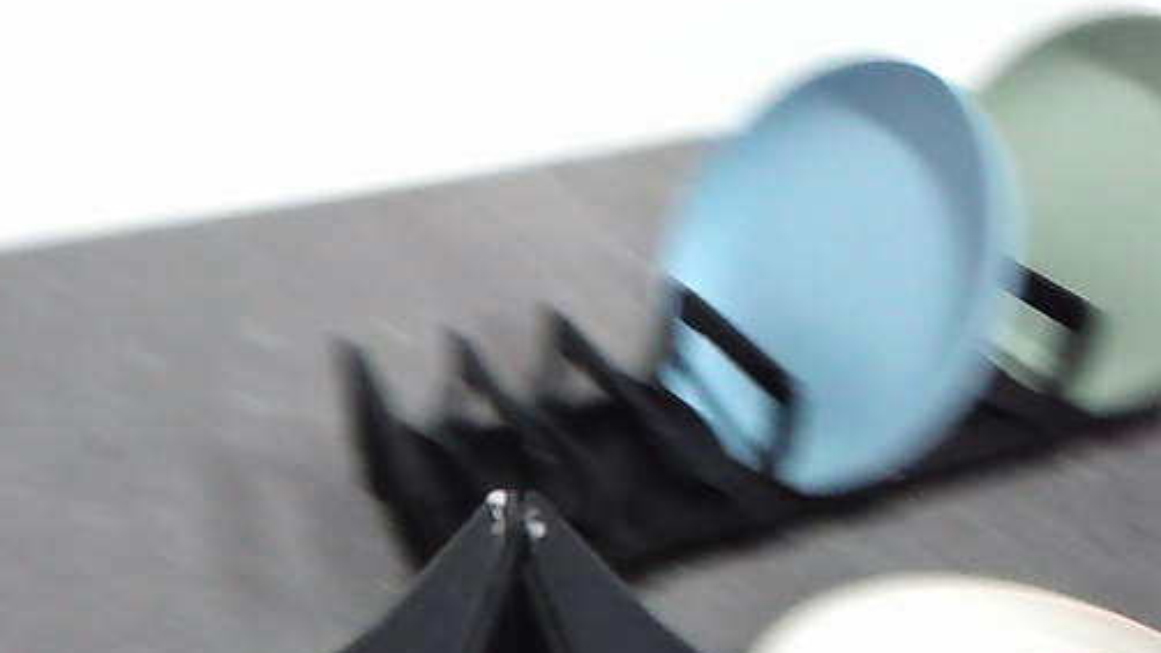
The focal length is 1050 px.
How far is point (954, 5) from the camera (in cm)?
96.1
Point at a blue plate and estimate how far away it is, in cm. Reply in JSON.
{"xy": [850, 229], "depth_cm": 48.7}
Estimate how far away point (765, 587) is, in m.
0.444
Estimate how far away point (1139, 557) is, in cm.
45.4
